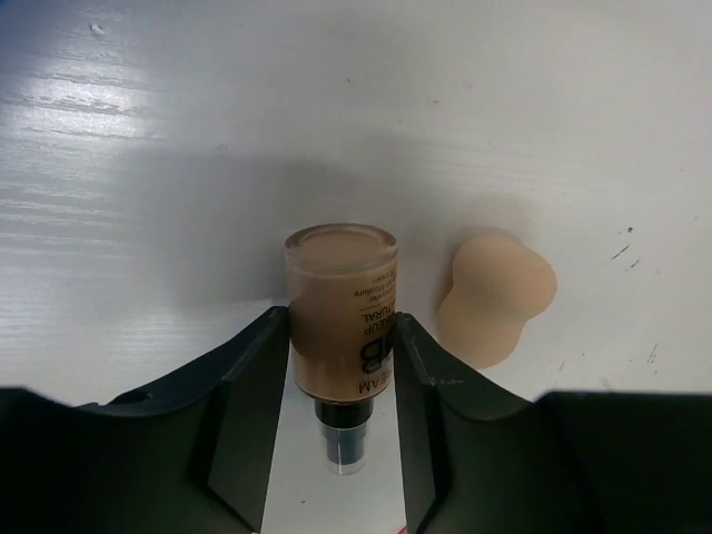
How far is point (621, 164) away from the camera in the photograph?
0.187 m

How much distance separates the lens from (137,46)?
0.114 metres

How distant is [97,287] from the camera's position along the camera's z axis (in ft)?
0.440

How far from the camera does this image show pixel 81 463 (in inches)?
1.67

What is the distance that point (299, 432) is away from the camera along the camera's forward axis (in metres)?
0.184

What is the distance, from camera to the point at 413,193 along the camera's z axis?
0.520 ft

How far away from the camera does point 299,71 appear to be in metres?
0.130

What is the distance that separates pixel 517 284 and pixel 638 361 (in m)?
0.151

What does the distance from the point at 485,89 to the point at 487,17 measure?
2.2cm

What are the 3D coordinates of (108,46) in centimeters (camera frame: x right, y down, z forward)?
(-6.4, -5.8, 11.2)

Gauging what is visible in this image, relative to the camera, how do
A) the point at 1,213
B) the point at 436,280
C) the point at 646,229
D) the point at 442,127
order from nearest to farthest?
the point at 1,213 → the point at 442,127 → the point at 436,280 → the point at 646,229

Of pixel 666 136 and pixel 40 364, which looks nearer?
pixel 40 364

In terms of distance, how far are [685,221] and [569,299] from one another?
0.074 m

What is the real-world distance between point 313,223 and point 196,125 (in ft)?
0.155

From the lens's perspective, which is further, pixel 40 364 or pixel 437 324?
pixel 437 324

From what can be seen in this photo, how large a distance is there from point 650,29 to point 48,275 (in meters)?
0.228

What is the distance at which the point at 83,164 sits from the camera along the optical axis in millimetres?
120

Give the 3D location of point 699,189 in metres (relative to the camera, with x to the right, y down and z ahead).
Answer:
(0.167, -0.040, 0.210)

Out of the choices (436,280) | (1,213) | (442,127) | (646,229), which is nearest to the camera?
(1,213)

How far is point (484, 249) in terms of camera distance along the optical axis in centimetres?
16.2

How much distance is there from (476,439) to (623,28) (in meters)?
0.180

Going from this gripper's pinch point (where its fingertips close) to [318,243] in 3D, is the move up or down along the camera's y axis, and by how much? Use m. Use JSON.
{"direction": "up", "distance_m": 0.025}

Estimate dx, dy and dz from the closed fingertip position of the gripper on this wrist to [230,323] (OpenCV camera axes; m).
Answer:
(-0.038, 0.002, 0.005)

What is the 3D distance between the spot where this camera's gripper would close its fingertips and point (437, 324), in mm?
48

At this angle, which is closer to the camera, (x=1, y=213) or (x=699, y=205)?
(x=1, y=213)

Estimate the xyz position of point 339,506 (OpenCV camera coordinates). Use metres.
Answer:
(-0.008, 0.115, 0.211)

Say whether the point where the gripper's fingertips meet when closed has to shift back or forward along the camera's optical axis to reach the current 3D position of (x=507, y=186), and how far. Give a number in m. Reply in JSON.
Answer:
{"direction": "forward", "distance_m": 0.022}
